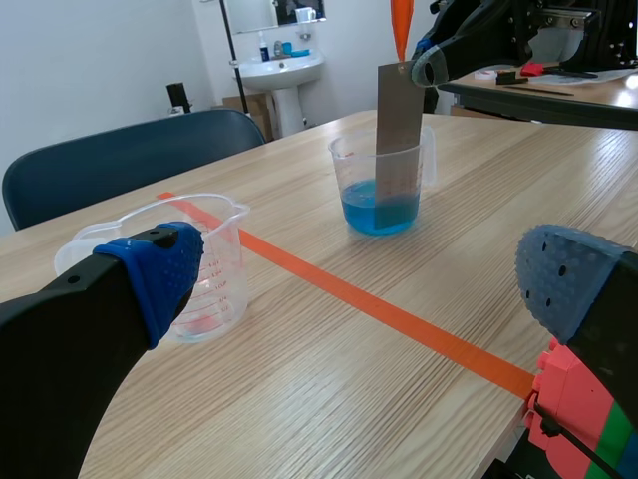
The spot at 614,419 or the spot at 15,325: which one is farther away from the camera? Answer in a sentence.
The spot at 614,419 is more distant.
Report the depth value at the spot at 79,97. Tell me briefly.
About 203.1cm from the camera.
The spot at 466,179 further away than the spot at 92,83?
No.
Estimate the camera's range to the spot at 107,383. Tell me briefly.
Close to 7.7cm.
